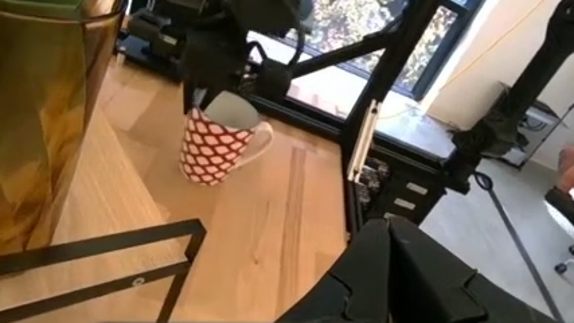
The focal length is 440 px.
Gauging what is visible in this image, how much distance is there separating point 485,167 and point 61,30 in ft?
11.897

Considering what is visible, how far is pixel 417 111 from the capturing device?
3619 millimetres

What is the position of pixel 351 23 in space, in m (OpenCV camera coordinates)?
(0.502, -1.057, 3.317)

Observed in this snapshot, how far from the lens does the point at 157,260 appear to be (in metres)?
0.281

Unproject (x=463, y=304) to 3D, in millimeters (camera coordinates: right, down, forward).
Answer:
(26, 21, 61)

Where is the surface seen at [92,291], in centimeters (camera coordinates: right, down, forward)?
(-11.0, 7.4, 25.9)

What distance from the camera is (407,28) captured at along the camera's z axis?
2.281 feet

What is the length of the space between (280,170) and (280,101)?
19.5 cm

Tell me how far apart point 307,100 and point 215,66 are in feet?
1.380

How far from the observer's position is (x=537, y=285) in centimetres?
230.6

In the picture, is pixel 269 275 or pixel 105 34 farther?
pixel 269 275

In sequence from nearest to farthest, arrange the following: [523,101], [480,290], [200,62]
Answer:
1. [480,290]
2. [200,62]
3. [523,101]

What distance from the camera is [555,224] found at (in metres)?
3.075

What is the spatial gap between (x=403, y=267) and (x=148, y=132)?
59.7cm

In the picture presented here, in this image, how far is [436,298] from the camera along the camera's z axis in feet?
0.211

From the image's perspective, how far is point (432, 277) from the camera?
0.071m

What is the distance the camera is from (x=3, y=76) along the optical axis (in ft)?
0.543

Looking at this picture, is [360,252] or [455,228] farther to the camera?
[455,228]

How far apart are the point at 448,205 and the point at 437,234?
1.288 feet

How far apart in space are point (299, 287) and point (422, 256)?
459mm

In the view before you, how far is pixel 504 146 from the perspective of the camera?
79.3 cm

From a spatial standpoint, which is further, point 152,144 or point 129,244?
point 152,144

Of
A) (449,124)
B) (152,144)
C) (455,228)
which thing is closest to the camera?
(152,144)
